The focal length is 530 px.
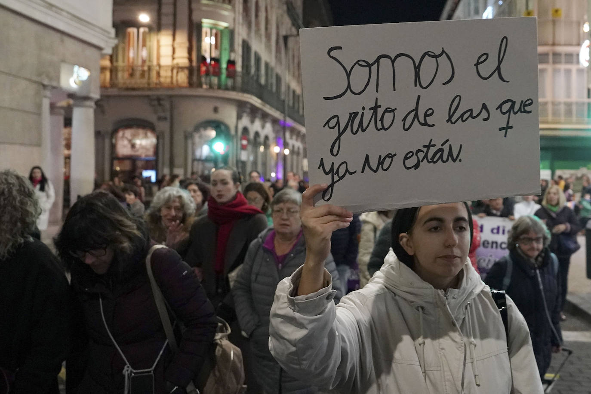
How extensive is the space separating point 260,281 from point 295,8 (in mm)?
40418

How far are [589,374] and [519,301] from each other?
6.86 feet

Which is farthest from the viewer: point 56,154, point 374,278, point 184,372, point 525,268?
point 56,154

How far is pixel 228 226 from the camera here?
473 cm

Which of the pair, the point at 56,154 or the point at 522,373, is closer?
the point at 522,373

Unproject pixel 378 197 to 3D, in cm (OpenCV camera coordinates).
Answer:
(28, 0, 179)

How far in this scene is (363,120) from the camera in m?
1.79

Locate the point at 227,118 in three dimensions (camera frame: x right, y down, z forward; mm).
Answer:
(-3115, -3590, 24531)

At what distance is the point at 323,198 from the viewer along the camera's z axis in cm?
173

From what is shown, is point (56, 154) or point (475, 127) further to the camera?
point (56, 154)

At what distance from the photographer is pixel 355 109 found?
1.78 m

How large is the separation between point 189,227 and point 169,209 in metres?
0.26

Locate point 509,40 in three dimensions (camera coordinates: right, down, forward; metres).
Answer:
(0.76, -0.55, 1.88)

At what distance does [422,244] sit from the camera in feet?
6.34

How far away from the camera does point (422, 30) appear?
181 cm

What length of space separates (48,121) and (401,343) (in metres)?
11.5

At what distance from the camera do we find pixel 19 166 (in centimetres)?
1060

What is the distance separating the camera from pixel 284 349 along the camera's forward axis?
159cm

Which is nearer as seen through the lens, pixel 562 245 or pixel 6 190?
pixel 6 190

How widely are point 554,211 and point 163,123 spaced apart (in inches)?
737

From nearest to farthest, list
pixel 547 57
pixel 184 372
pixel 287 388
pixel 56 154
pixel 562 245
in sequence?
pixel 184 372, pixel 287 388, pixel 562 245, pixel 56 154, pixel 547 57

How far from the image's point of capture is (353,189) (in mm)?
1764

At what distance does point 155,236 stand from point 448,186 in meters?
3.70
